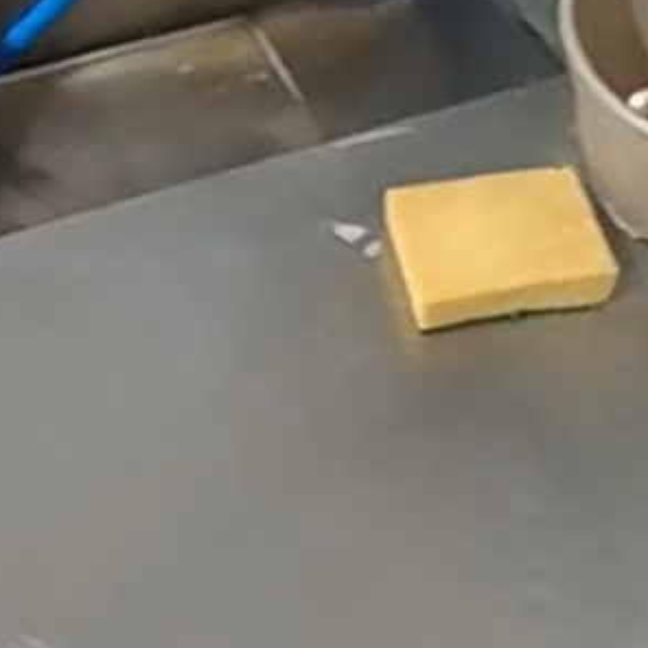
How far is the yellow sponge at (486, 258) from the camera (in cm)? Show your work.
Edge pixels: (394, 263), (604, 231)
True size ≈ 10.5 cm
Apparent size = √((604 - 394)² + (263 - 231)²) = 212 px
Focal length ≈ 1350 px
Distance from the camera = focal length · true size / apparent size = 1350 · 10.5 / 212 = 66.9 cm
